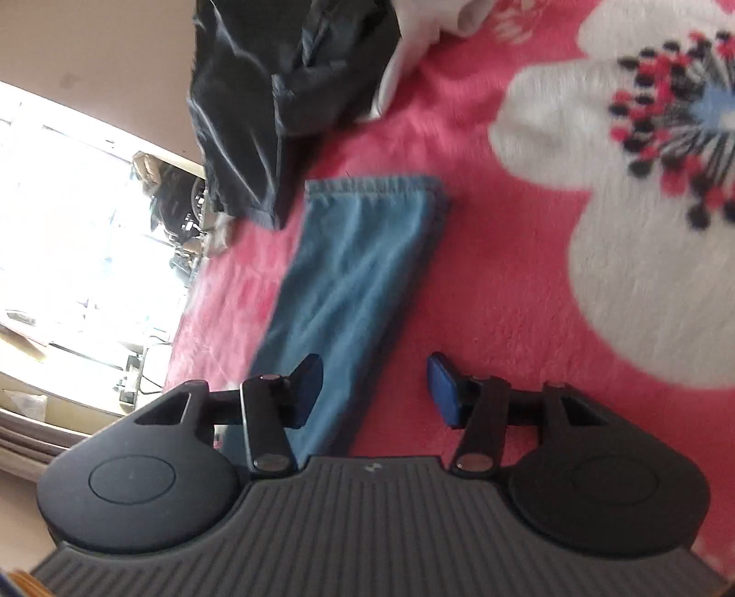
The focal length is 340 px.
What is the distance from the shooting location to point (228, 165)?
45.0 centimetres

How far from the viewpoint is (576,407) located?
80mm

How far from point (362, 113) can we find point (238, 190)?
0.252 m

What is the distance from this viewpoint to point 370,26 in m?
0.243

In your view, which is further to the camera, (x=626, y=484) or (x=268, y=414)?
(x=268, y=414)

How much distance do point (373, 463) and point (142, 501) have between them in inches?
1.74

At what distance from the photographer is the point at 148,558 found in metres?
0.032

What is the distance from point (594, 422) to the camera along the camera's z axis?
72mm

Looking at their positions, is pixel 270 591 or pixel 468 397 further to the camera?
pixel 468 397

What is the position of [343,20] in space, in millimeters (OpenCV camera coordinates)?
(-29, -271, 241)

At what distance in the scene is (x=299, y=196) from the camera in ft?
1.232

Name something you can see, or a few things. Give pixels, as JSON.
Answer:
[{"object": "white cloth", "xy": [413, 41]}]

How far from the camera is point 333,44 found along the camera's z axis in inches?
10.26

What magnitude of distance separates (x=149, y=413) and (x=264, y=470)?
0.136 ft

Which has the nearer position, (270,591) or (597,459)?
(270,591)

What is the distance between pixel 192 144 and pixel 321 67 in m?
1.427

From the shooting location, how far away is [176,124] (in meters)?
1.240

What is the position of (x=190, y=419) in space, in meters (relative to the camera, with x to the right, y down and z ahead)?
(-0.044, 0.027, 0.070)
